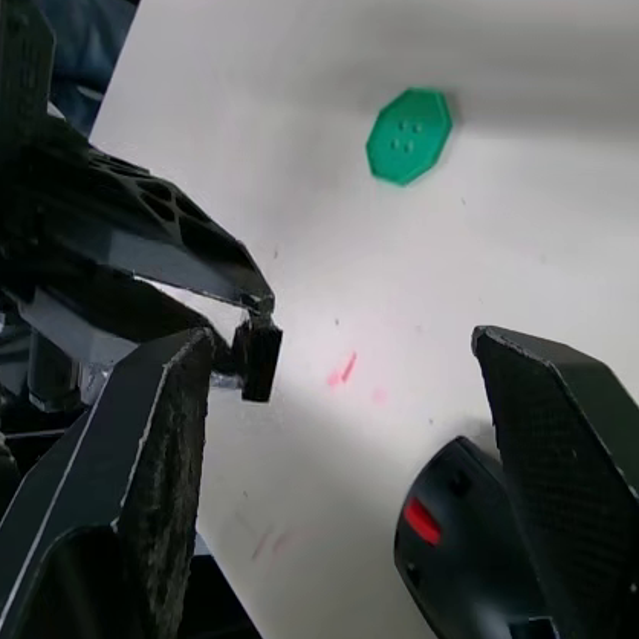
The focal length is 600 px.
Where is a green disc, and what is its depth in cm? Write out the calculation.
Pixel: (411, 129)
Edges: (390, 181), (427, 89)
Apparent span = √((427 - 390)² + (181 - 89)²) = 99 px
True span ≈ 4.3 cm
Depth = focal length × true span / apparent span = 600 × 4.3 / 99 = 26.1 cm
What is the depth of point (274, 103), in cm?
36.8
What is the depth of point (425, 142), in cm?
26.1
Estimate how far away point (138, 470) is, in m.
0.06
